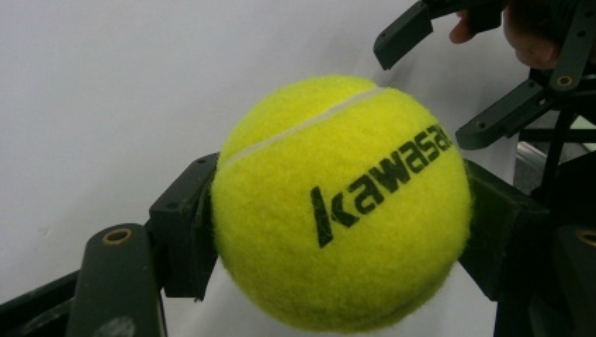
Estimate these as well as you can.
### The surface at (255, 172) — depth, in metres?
0.051 m

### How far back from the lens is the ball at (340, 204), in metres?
0.048 m

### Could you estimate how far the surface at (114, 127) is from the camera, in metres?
0.179 m

